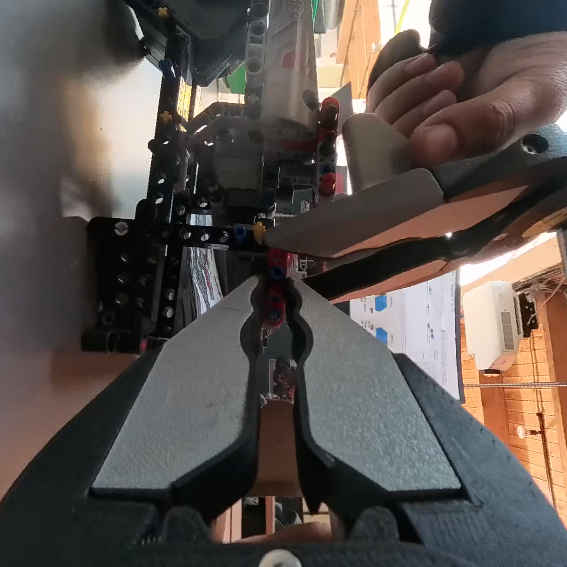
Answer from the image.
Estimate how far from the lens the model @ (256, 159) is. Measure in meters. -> 0.15
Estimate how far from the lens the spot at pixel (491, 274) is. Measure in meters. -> 3.71
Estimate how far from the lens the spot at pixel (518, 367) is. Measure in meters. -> 4.05
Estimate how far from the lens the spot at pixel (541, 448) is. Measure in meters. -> 3.68
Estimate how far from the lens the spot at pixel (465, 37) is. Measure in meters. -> 0.20
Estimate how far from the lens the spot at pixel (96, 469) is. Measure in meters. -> 0.06
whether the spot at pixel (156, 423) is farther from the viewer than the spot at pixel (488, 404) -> no
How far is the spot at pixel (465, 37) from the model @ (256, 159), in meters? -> 0.13
